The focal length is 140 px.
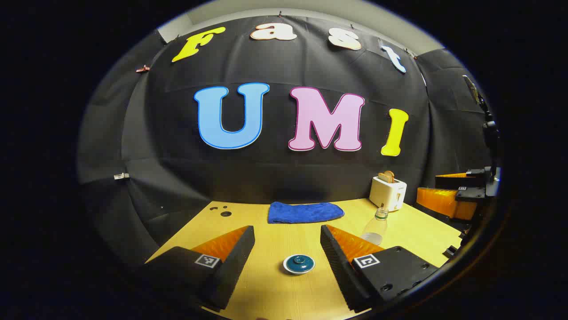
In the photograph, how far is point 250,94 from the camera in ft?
1.672

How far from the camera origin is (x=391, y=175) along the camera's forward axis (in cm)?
57.6

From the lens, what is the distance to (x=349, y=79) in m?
0.519

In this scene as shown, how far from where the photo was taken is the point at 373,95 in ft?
1.778

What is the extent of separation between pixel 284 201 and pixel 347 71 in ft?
2.681

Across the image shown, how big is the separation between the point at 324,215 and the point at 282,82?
2.236ft

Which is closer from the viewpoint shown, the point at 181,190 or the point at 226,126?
the point at 226,126

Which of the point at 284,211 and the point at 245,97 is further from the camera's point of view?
the point at 284,211

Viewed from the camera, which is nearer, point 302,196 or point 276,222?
point 276,222

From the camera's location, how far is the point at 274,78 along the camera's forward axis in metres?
0.506

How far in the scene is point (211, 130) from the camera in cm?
52.6

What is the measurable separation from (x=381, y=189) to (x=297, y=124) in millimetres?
551

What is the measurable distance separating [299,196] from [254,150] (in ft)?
1.096

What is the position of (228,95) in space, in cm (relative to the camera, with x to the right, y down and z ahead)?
(-23.7, -31.9, 50.3)

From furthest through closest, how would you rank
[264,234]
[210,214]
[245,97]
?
[210,214] > [245,97] > [264,234]

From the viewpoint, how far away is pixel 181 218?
58.7 centimetres

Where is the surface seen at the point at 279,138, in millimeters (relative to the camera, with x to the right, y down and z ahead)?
(-21, -112, 591)

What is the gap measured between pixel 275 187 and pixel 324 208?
26.0 centimetres

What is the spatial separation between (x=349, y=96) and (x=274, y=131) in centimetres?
40.4

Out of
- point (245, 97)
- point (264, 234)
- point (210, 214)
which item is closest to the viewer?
point (264, 234)

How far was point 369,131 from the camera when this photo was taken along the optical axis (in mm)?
599

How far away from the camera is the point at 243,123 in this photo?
1.788 feet

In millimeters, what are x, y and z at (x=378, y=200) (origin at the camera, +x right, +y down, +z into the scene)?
(499, 229, 602)
